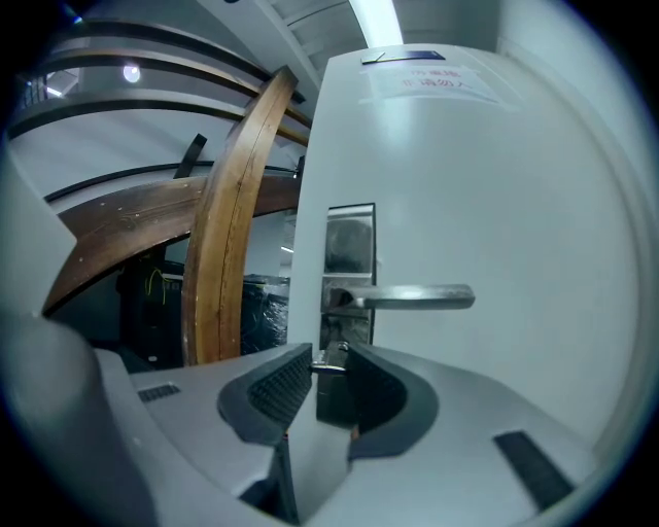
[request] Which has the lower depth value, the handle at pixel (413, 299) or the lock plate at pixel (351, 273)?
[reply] the handle
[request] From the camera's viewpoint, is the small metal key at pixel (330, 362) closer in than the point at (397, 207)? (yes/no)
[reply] yes
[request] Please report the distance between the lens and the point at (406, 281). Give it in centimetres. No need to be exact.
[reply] 17 centimetres
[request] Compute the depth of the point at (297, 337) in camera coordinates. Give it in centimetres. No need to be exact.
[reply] 21 centimetres
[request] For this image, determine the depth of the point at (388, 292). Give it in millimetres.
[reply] 120 millimetres
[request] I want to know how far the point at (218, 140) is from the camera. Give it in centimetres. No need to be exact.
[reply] 138 centimetres
